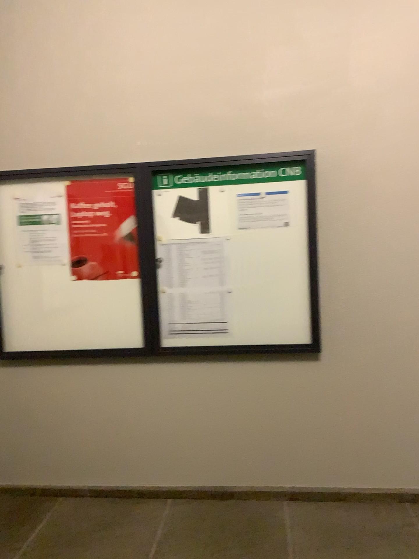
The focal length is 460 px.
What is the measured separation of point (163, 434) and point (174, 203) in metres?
1.38

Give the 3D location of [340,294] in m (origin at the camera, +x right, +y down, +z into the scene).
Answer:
(0.75, 0.12, 2.62)

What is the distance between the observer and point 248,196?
263 centimetres

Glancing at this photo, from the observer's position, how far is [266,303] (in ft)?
8.73

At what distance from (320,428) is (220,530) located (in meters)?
0.79

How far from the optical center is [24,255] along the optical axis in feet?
9.17

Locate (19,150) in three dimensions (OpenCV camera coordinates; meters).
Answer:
(-1.12, -0.73, 2.76)

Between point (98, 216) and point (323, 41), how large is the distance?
1588 millimetres

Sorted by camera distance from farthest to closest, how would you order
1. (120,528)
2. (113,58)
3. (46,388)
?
(46,388) > (113,58) > (120,528)

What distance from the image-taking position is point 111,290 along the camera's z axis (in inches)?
108

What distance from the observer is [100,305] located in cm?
276

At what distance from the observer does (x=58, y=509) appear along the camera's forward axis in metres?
2.68

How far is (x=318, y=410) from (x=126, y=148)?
74.1 inches

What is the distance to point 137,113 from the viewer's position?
2.66m

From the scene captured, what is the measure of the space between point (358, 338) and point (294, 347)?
361 mm

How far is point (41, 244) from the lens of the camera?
9.11ft

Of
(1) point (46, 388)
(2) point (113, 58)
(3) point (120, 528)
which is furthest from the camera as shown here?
(1) point (46, 388)

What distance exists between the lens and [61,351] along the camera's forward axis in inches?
110

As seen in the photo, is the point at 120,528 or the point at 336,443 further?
the point at 336,443

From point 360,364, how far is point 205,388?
0.90 meters

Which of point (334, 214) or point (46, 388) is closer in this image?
point (334, 214)

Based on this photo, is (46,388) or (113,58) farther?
(46,388)

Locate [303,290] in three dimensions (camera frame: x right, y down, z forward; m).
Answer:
(0.53, 0.10, 2.61)
